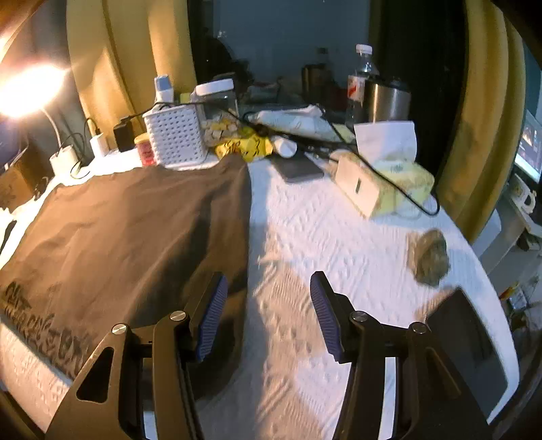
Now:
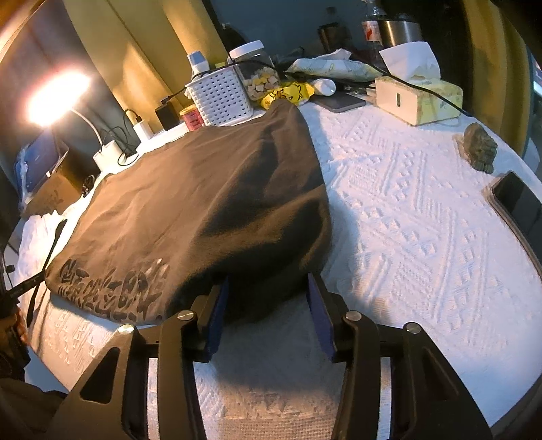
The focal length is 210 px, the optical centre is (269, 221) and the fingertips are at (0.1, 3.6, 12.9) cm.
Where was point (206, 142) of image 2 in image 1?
[149, 189]
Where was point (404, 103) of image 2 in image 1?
[364, 193]
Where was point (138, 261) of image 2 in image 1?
[73, 322]
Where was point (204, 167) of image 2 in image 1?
[138, 229]
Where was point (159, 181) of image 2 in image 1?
[98, 224]
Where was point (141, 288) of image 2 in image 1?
[76, 352]
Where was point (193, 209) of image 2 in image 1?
[122, 283]
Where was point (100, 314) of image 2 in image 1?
[44, 356]
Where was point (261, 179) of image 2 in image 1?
[185, 272]
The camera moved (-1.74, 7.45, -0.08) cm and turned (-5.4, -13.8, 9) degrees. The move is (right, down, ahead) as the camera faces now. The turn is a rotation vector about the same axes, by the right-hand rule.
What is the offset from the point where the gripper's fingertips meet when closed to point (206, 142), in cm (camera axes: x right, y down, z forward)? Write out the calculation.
In image 1: (149, 189)
Lens distortion: too large to triangulate
Depth ~ 30.3 cm
Right of the camera ~ -9.9 cm
Down from the camera ~ -12.5 cm
From the fingertips = (right, down, depth) - fingertips = (-9.9, -12.5, 30.3) - (0.1, 3.6, 12.9) = (-10.0, -16.1, 17.4) cm
If I closed now, would that point be between the fingertips? no
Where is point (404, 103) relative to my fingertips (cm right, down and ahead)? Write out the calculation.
In image 1: (364, 193)
Lens distortion: too large to triangulate
Depth ~ 19.3 cm
Right of the camera ~ 17.3 cm
Down from the camera ~ -15.0 cm
From the fingertips = (right, down, depth) - fingertips = (17.3, -15.0, 19.3) - (0.1, 3.6, 12.9) = (17.2, -18.6, 6.4) cm
If I closed now, would that point be between the fingertips? no
